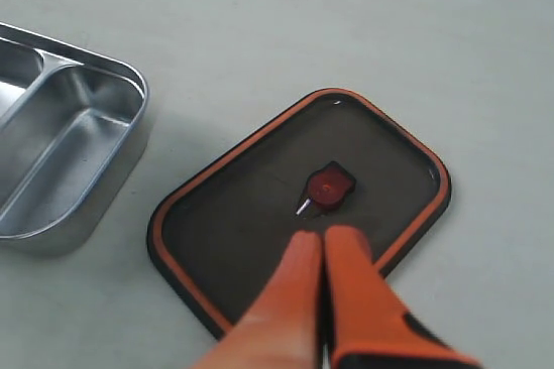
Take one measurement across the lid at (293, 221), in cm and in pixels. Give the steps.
Physical size ≈ 22.0 cm
Edges: (184, 300), (412, 136)
Size in the image = √((412 − 184)² + (300 − 136)²) = 281 px
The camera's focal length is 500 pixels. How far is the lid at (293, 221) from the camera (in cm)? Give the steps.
Distance = focal length × physical size ÷ size in the image = 500 × 22.0 ÷ 281 = 39.1 cm
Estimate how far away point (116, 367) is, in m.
0.31
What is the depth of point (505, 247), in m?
0.39
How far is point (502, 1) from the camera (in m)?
0.57
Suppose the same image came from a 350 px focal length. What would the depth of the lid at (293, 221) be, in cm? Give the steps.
Distance = focal length × physical size ÷ size in the image = 350 × 22.0 ÷ 281 = 27.4 cm
